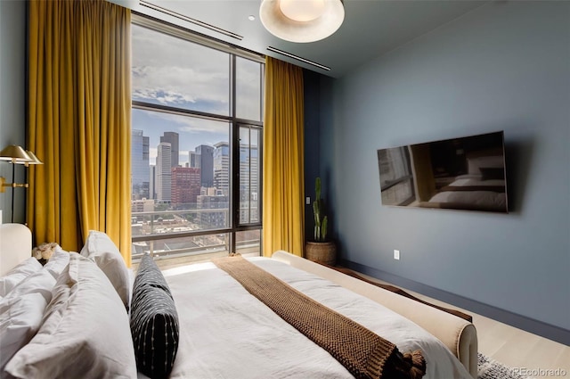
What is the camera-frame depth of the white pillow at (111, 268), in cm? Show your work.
Edge pixels: (90, 230), (128, 311)
Physical size across the line of sight ≈ 44.7 cm
Size in pixels = √((128 - 90)² + (311 - 230)²) = 89 px
Focal length ≈ 280 px
Distance = focal length × physical size / size in pixels = 280 × 44.7 / 89 = 140.6 cm
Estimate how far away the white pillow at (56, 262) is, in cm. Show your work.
Edge pixels: (67, 251), (51, 275)
Physical size across the line of sight ≈ 15.3 cm
Size in pixels = √((67 - 51)² + (275 - 251)²) = 29 px
Distance = focal length × physical size / size in pixels = 280 × 15.3 / 29 = 147.7 cm
